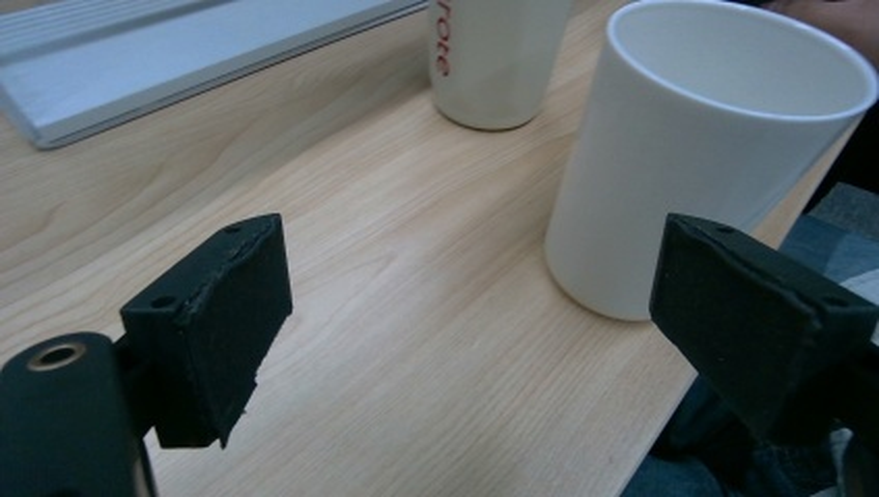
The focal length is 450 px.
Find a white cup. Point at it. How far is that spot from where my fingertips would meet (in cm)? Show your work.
Where the fingertips would meet: pixel (479, 256), depth: about 11.2 cm
White cup: pixel (780, 102), depth: about 14.8 cm
Forward = object depth - fingertip depth = 14.8 - 11.2 = 3.6 cm
Right of the fingertips: about 10.3 cm
Down from the fingertips: about -5.1 cm
Total distance = sqrt(forward^2 + right^2 + down^2) = sqrt(3.6^2 + 10.3^2 + (-5.1)^2) = 12.0 cm
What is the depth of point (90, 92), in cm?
25.5
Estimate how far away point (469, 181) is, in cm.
24.0
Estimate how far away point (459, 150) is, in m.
0.256
